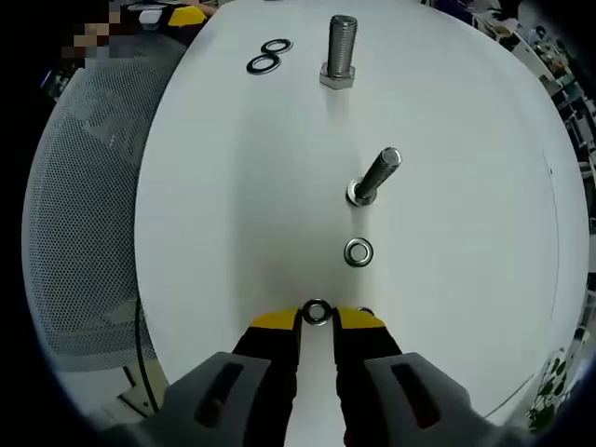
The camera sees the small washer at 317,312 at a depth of 5in.
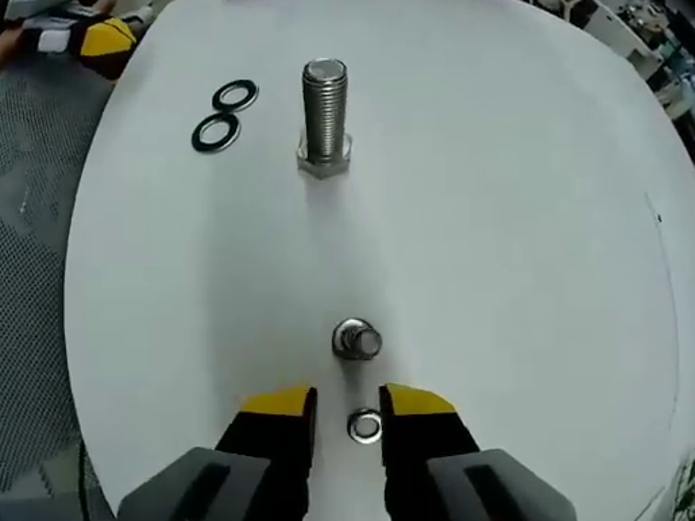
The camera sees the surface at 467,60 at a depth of 8in.
